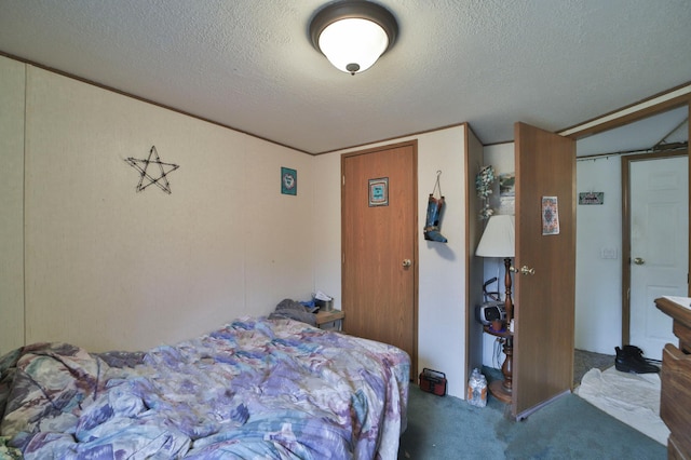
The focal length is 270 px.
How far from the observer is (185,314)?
2078mm

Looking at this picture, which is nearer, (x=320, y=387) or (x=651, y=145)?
(x=320, y=387)

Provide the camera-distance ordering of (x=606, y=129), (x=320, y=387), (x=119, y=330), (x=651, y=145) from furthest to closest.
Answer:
(x=651, y=145) > (x=606, y=129) > (x=119, y=330) > (x=320, y=387)

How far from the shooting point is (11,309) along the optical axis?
4.60 ft

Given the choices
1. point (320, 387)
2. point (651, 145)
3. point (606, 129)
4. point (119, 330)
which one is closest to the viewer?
point (320, 387)

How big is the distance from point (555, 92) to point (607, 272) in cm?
246

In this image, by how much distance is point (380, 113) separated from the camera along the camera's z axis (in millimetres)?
2139

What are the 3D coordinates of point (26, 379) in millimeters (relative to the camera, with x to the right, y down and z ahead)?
(-1352, 634, 1157)

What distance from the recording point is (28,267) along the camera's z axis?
1.46 m

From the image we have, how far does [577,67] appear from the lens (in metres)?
1.50

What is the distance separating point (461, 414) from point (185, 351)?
205 centimetres

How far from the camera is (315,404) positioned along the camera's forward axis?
1213 mm

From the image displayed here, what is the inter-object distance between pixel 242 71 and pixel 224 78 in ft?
0.49

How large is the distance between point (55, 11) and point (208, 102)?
0.83 metres

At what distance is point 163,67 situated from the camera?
152 cm

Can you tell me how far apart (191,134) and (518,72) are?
2.27 m

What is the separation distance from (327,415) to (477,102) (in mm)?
2117

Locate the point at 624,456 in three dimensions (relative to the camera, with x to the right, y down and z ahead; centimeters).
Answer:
(171, 139, 167)

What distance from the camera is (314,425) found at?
1.03 m

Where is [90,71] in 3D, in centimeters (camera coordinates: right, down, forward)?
(-146, -91, 156)

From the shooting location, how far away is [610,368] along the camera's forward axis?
269cm

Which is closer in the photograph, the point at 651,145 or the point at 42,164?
the point at 42,164

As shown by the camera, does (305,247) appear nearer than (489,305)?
No
